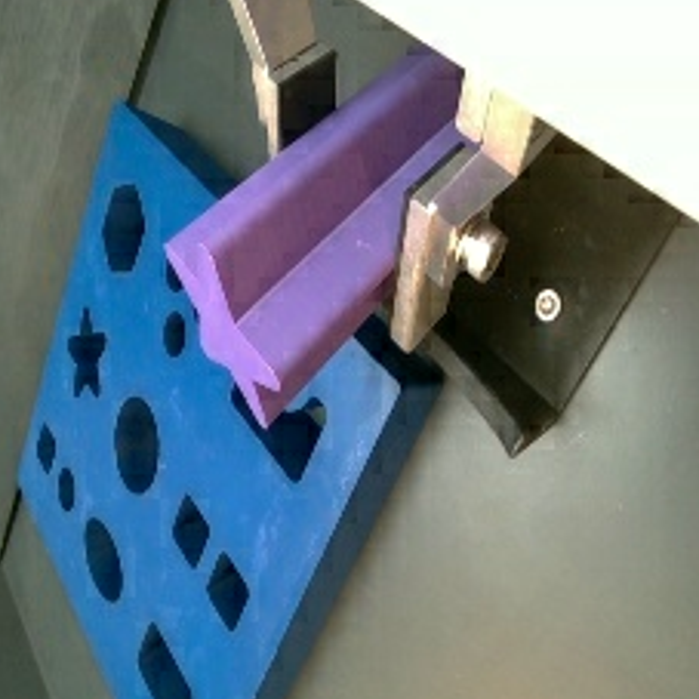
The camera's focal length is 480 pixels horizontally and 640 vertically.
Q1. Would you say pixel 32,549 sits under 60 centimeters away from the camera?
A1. Yes

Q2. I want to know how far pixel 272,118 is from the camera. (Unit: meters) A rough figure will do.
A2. 0.14 meters

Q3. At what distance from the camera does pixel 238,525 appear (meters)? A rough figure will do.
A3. 0.23 meters

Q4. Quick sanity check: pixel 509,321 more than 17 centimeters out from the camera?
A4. Yes

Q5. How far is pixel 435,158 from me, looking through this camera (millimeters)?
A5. 149 millimeters

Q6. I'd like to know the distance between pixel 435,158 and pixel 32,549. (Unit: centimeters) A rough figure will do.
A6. 47 centimeters

